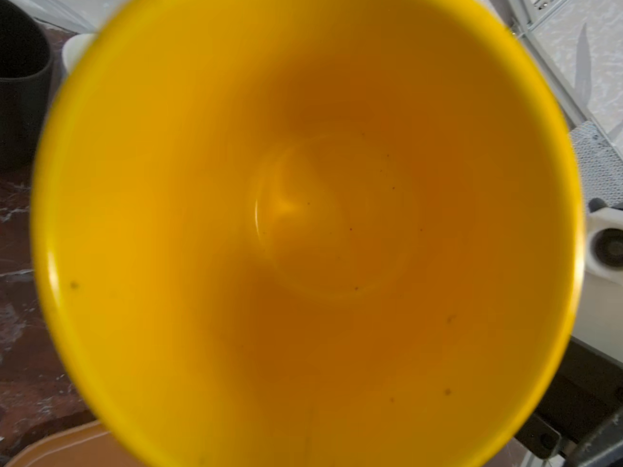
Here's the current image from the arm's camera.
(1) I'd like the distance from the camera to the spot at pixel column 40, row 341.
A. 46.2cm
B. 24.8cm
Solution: B. 24.8cm
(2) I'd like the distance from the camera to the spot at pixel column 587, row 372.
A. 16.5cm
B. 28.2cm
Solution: A. 16.5cm
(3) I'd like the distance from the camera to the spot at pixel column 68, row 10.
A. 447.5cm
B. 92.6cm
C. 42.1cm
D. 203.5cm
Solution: C. 42.1cm
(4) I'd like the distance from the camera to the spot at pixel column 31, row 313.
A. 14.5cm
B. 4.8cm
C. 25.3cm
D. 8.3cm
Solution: C. 25.3cm
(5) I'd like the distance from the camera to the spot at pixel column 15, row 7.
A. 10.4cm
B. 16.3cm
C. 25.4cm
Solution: C. 25.4cm
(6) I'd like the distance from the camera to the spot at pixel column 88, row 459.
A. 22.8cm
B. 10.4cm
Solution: A. 22.8cm
